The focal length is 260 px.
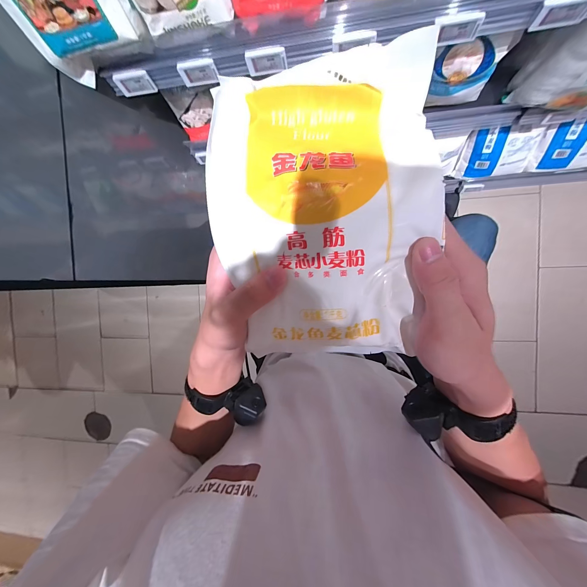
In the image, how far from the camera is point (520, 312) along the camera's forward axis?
1079 millimetres

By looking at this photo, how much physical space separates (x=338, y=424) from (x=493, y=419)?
0.481 ft

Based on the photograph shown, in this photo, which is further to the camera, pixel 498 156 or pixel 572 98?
pixel 498 156

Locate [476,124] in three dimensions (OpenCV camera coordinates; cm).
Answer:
(52.3, -48.4, 73.4)

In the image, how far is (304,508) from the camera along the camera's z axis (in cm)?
20.3

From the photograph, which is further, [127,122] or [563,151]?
[563,151]

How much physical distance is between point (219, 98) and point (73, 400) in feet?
6.068

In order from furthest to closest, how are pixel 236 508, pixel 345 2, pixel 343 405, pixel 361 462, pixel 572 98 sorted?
pixel 572 98 > pixel 345 2 > pixel 343 405 > pixel 361 462 > pixel 236 508

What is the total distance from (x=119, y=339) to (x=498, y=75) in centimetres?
178.2

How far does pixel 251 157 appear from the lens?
0.191 meters

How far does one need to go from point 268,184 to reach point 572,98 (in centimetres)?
76.4

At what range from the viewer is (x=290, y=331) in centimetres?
21.2

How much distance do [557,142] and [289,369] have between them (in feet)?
3.403

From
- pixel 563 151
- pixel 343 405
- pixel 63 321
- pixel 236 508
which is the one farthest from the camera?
pixel 63 321

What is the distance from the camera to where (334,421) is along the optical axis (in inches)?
11.68

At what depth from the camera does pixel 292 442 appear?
26.4 cm

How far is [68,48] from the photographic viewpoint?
0.391 metres

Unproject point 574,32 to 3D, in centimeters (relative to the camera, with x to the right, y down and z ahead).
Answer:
(49.1, -45.6, 44.8)

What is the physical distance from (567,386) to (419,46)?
1.660 m

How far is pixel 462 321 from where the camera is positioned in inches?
6.64

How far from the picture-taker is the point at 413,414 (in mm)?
252

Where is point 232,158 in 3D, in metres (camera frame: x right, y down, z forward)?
(-0.045, -0.100, 0.191)

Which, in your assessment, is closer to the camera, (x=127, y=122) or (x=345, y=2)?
(x=345, y=2)
